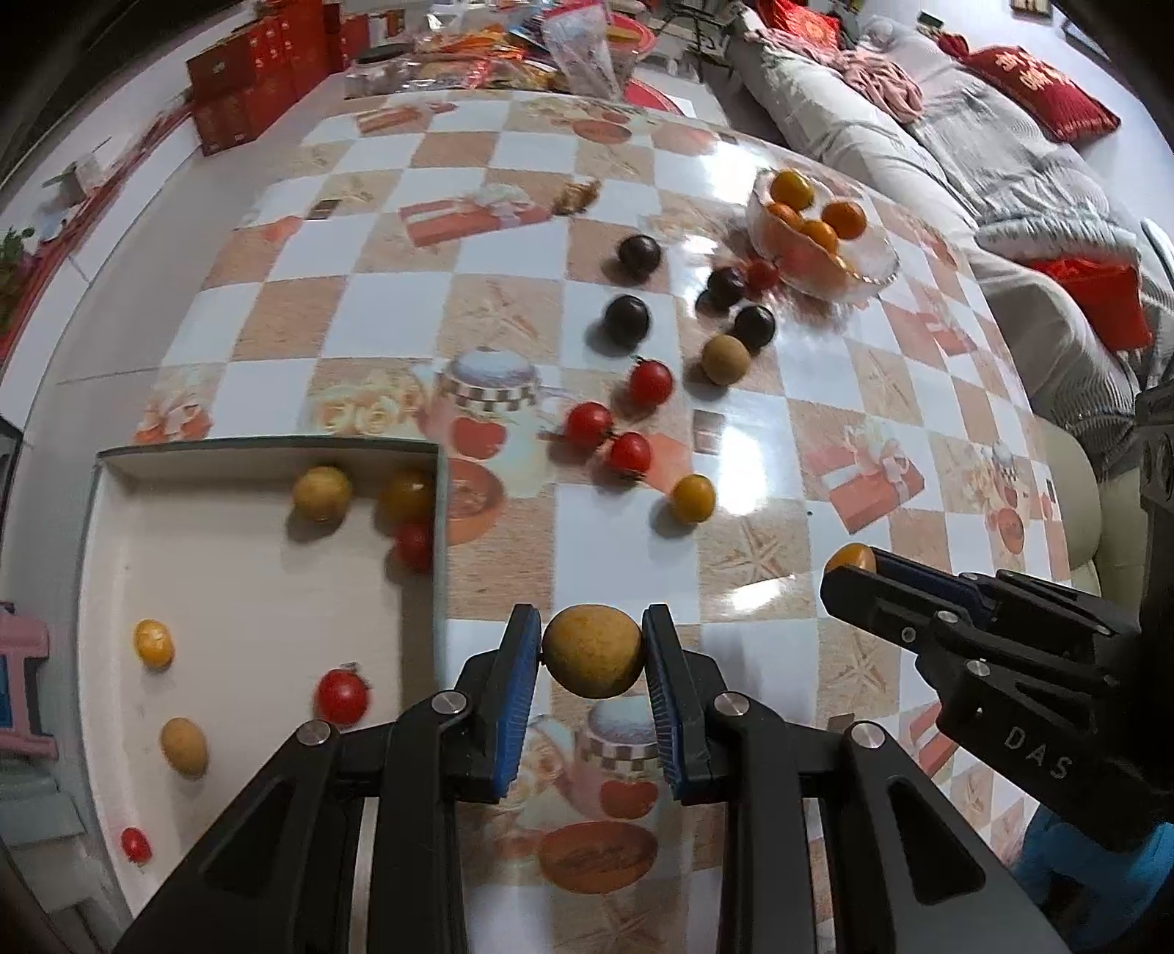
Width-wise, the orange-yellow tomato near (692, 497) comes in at 2.1 cm.
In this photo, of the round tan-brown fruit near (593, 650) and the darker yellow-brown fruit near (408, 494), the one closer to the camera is the round tan-brown fruit.
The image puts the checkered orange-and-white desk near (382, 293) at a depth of 22.2 cm.
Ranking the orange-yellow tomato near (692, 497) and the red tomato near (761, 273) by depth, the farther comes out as the red tomato.
